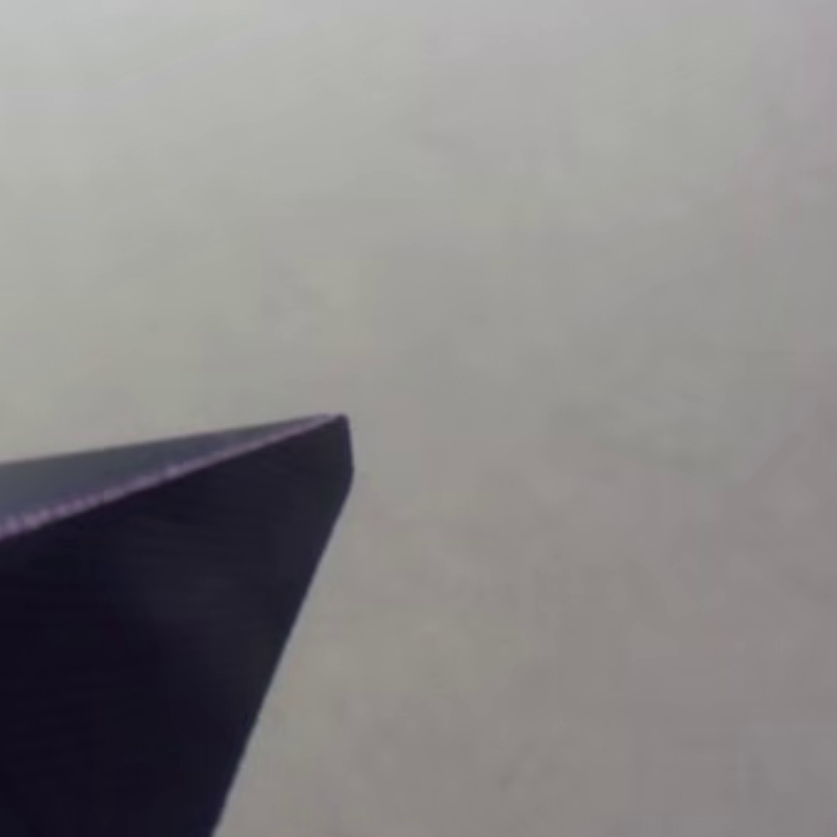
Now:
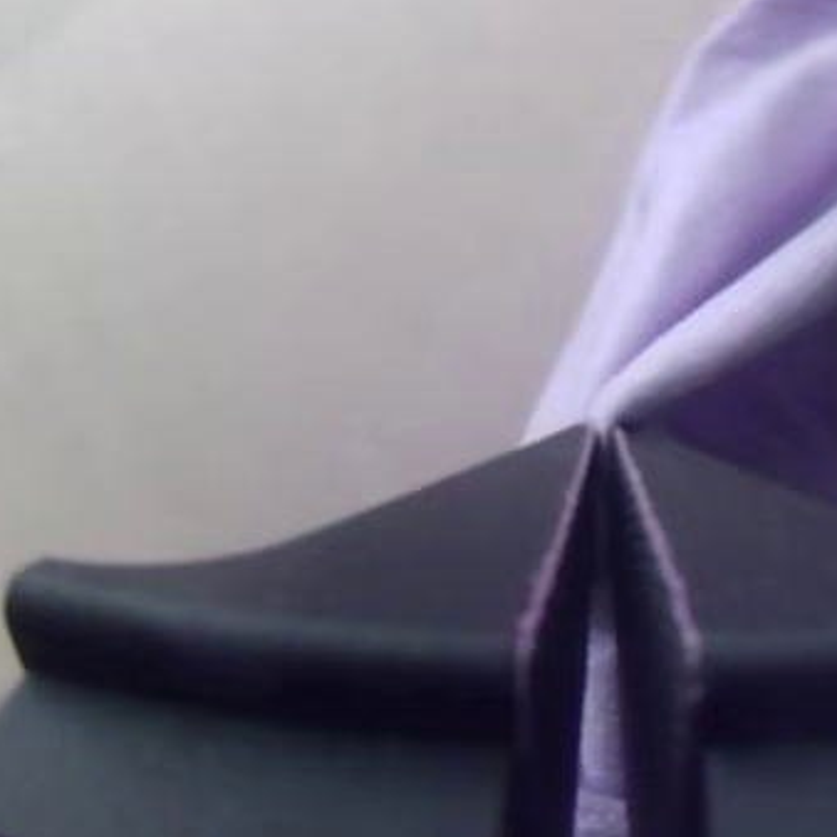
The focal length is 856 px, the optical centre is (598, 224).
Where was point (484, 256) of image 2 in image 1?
[503, 74]
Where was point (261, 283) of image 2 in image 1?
[270, 71]
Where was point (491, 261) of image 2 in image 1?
[509, 80]
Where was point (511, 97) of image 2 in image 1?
out of view
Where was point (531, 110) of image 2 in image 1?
out of view
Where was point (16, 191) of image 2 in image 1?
out of view
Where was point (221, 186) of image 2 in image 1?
out of view
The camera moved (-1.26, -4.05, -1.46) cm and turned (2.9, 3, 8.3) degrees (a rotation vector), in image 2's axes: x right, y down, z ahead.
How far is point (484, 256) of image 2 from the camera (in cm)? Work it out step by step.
In image 1: (503, 74)
Lens distortion: small
Without the rotation = (503, 74) rotated by (-2.9, -3, -8.3) degrees = (441, 136)
Shift in y = 136 - 256 = -120 px
Pixels from centre = 136 - 224 = -88 px
Depth = (focal length * move down - pixels from centre * move ahead) / shift = (856 * (-4.05) - (-88) * (-1.46)) / (-120) = (-3466.8 - 128.48) / (-120) = -3595.28 / (-120) = 30.0 cm
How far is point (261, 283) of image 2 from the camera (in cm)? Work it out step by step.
In image 1: (270, 71)
Lens distortion: too large to triangulate
Depth ≈ 27.6 cm
